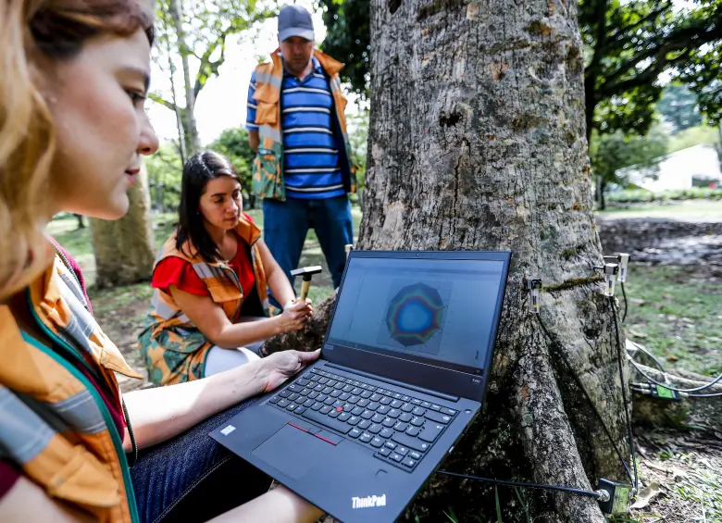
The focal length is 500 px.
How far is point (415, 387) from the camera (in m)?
0.812
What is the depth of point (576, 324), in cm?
100.3
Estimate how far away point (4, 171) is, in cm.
49.7
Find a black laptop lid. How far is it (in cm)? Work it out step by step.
Pixel: (419, 317)
Endpoints: (332, 319), (499, 314)
Apparent size = √((499 − 332)² + (319 − 314)²) = 167 px
Actual size ≈ 28.3 cm
Distance from the camera = focal length × actual size ÷ apparent size = 500 × 28.3 ÷ 167 = 84.7 cm
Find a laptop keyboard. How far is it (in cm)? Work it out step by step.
Pixel: (367, 415)
Endpoints: (281, 391), (437, 437)
Apparent size = √((437 − 281)² + (437 − 391)²) = 163 px
Actual size ≈ 24.7 cm
Distance from the camera = focal length × actual size ÷ apparent size = 500 × 24.7 ÷ 163 = 75.8 cm
